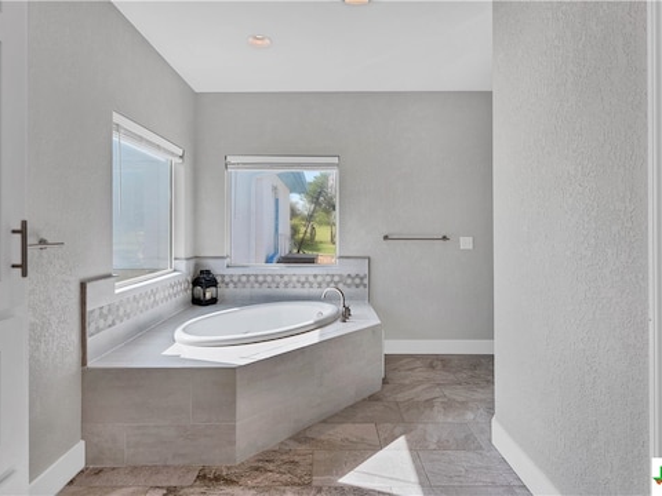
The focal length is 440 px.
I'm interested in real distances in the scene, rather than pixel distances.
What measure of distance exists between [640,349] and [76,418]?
88.7 inches

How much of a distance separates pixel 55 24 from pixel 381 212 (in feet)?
8.96

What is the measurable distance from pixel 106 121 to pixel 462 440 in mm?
2560

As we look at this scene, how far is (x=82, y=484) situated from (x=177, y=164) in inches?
96.7

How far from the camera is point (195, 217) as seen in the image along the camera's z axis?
12.8ft

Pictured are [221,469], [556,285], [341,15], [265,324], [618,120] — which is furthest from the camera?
[265,324]

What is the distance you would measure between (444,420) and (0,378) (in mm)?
2202

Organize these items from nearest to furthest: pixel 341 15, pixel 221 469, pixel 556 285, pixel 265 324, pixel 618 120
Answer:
pixel 618 120
pixel 556 285
pixel 221 469
pixel 341 15
pixel 265 324

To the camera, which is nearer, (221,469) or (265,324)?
(221,469)

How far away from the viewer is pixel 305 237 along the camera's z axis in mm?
4020

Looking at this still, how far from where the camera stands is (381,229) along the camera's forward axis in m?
3.95

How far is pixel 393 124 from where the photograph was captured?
3938 millimetres

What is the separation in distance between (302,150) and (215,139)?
2.57 ft

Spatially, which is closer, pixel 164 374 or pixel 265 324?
pixel 164 374

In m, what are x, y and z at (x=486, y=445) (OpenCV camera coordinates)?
(0.80, 1.03, 2.28)

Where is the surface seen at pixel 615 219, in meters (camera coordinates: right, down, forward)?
(0.85, -0.08, 1.32)

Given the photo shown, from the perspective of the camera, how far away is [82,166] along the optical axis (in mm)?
2088

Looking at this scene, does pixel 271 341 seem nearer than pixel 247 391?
No

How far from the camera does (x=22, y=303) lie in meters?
1.34

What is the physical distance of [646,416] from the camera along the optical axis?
3.97ft

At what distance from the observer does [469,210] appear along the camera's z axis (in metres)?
3.98

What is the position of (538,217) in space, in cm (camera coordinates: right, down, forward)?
(84, -13, 178)

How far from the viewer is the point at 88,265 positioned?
7.03ft
